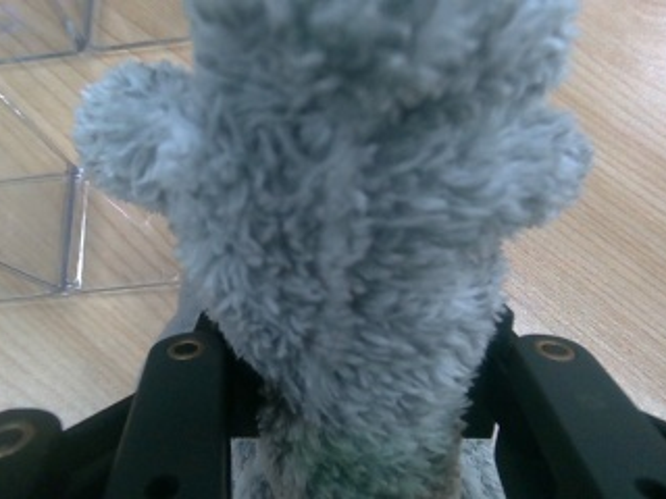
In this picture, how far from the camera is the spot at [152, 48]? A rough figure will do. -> Around 18 centimetres.
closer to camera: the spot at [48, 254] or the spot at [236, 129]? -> The spot at [236, 129].
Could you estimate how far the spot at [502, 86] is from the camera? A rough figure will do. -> Around 6 centimetres.
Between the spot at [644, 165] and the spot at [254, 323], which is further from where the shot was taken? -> The spot at [644, 165].
